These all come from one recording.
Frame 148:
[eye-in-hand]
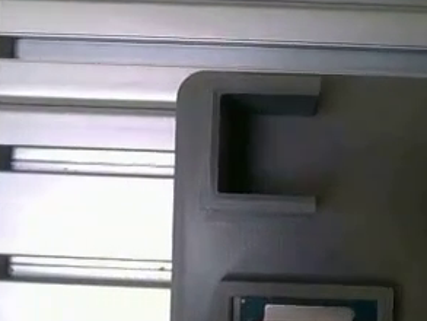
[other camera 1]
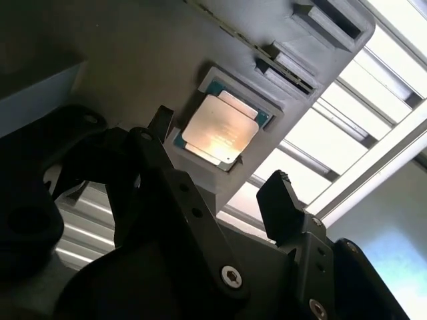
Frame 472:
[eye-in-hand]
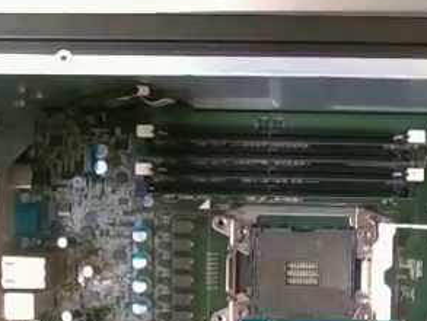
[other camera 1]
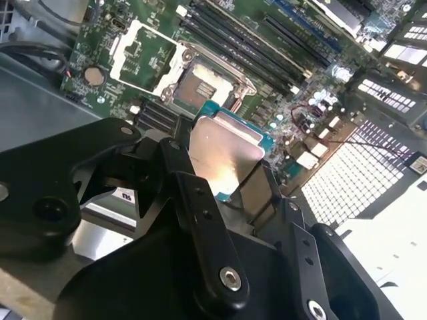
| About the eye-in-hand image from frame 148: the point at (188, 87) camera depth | 0.206m |
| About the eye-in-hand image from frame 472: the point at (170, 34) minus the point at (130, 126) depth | -0.154m |
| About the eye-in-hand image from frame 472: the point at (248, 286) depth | 0.323m |
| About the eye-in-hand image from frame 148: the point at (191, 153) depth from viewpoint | 0.202m |
